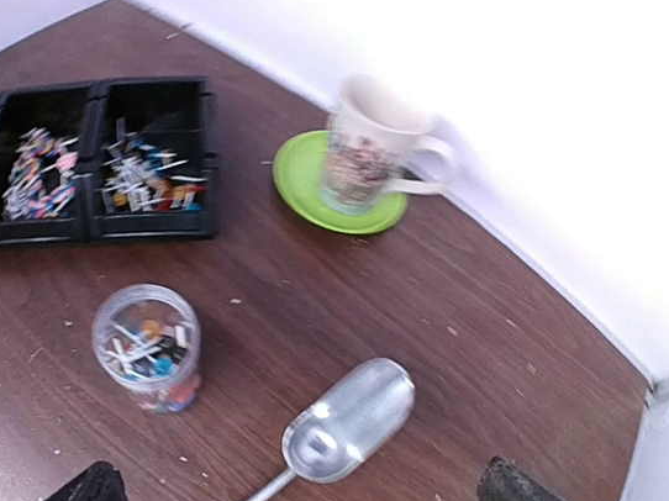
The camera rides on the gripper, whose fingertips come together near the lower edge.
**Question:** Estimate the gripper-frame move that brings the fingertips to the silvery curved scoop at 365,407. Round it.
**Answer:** 5 cm to the right; 14 cm down; 18 cm forward

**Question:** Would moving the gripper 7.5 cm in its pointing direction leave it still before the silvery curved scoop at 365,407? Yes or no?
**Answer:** yes

